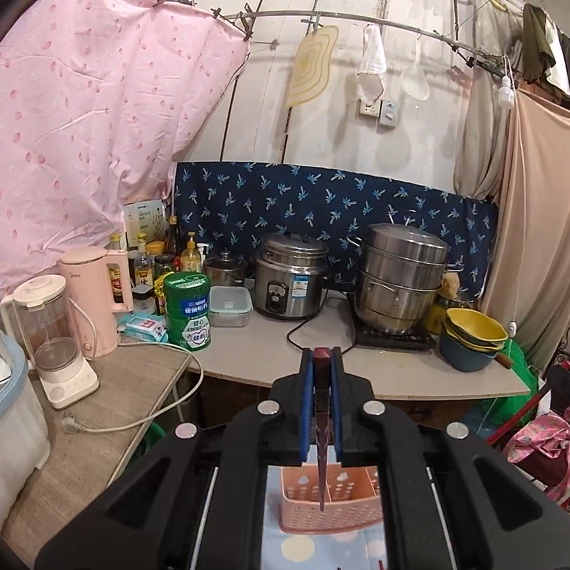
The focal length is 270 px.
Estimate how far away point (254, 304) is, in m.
0.957
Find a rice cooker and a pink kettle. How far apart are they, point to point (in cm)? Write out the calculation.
Rice cooker: at (289, 281), depth ~ 83.8 cm
Pink kettle: at (96, 298), depth ~ 45.0 cm
Gap across the image ~ 40.9 cm
Depth gap = 83.8 - 45.0 = 38.8 cm
Distance = sqrt(gap across the image**2 + depth gap**2) = sqrt(40.9**2 + 38.8**2) = 56.4 cm
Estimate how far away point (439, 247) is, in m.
0.743
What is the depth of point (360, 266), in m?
0.859
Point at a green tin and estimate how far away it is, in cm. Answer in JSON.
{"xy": [188, 309], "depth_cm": 59.9}
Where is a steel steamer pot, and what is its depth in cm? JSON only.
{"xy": [398, 281], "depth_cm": 76.5}
